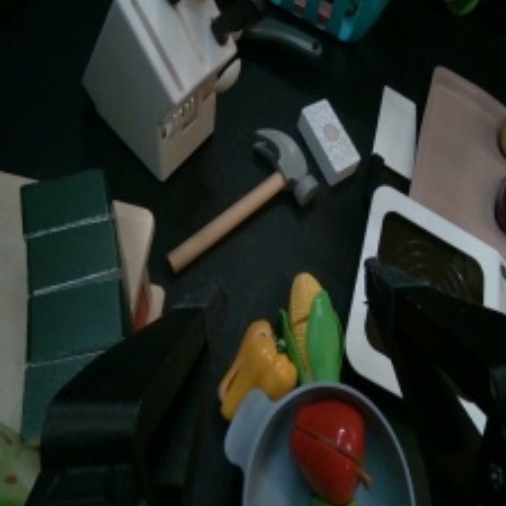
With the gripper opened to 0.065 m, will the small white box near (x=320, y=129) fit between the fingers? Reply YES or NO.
YES

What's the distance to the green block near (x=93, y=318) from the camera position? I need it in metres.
approximately 0.146 m

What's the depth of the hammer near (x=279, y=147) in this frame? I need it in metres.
approximately 0.357 m

